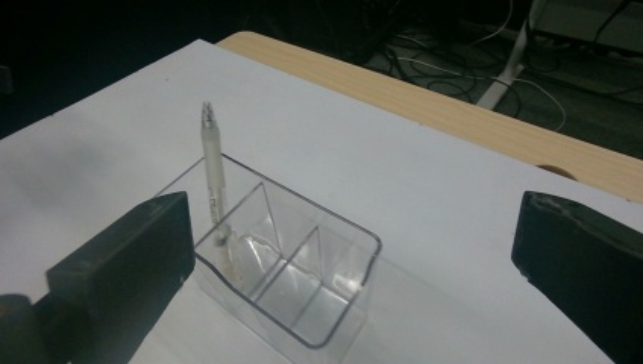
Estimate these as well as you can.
Locate the box with one point. Format: JSON
Answer: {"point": [304, 279]}
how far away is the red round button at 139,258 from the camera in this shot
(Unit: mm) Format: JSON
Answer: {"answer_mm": null}
